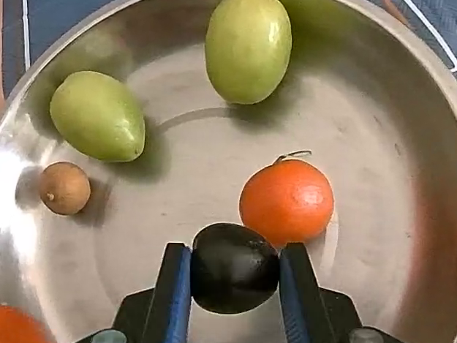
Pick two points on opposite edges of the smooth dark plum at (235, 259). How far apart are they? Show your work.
Real span: about 2.5 cm
Edge pixels: (235, 224), (235, 314)
Apparent span = 314 - 224 = 90 px
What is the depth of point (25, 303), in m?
0.18
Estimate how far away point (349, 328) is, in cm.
8.2
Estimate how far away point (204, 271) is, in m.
0.12
